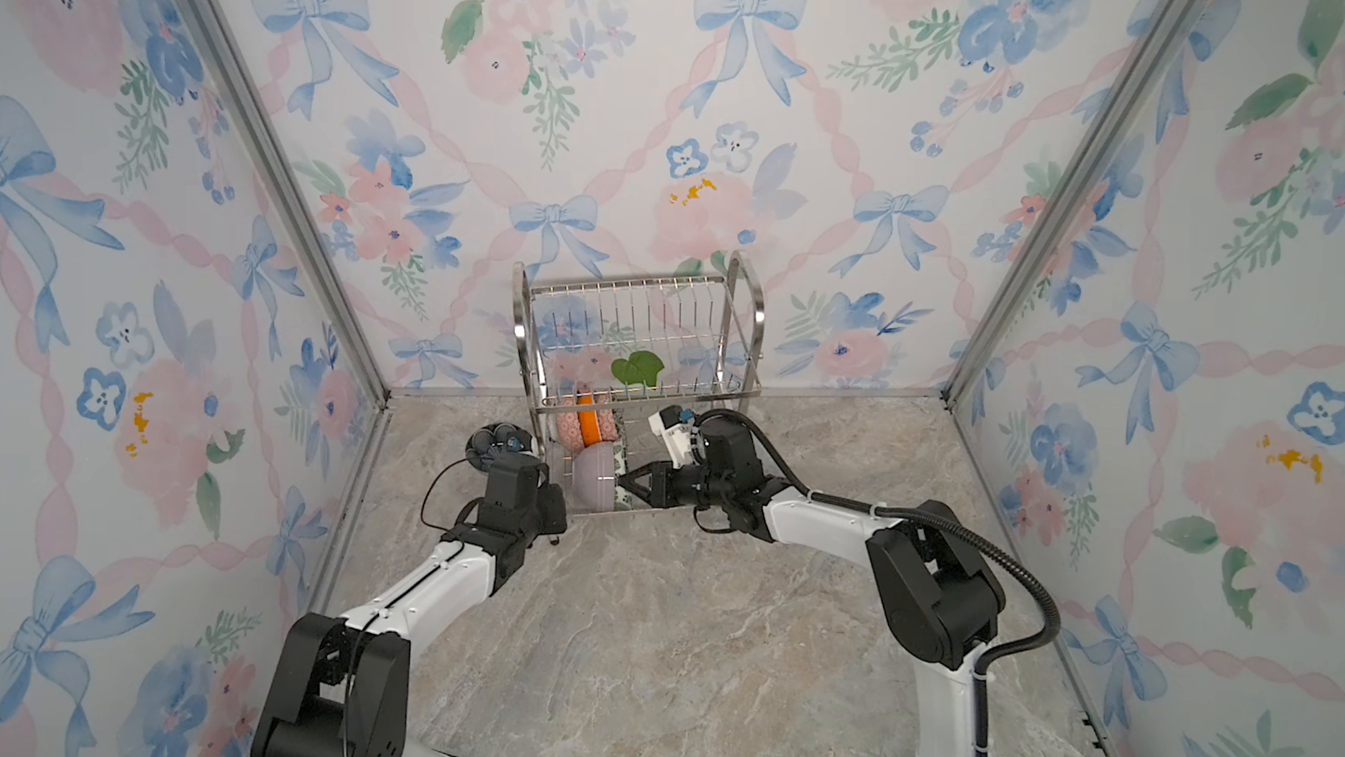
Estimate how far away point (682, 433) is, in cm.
87.7
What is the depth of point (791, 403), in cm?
122.2
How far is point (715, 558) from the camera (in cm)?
99.8
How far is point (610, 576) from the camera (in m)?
0.976
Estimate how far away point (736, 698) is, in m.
0.854
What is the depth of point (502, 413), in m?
1.197
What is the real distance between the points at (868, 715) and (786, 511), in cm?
36.1
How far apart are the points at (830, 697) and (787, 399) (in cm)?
59.0
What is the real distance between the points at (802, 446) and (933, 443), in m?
0.252
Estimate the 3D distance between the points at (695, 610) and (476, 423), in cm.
56.1
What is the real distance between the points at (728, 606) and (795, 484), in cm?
31.3
